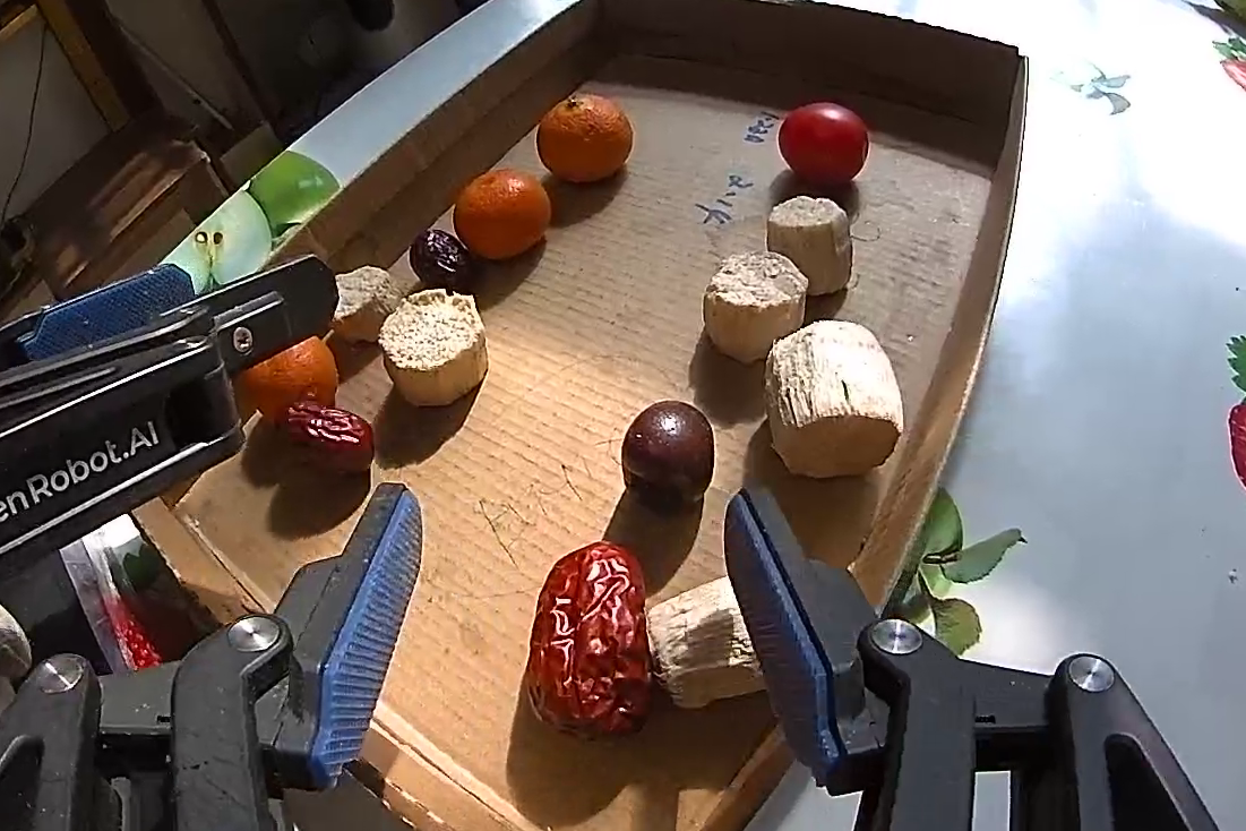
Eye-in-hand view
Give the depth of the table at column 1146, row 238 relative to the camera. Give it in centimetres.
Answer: 18.5 centimetres
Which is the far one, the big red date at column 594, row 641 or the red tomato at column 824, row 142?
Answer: the red tomato
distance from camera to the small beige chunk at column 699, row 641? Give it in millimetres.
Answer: 123 millimetres
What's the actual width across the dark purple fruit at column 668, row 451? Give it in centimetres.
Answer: 2.2 centimetres
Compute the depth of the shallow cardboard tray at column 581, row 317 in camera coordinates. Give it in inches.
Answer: 8.6 inches
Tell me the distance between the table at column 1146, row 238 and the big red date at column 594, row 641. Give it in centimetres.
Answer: 23.1 centimetres
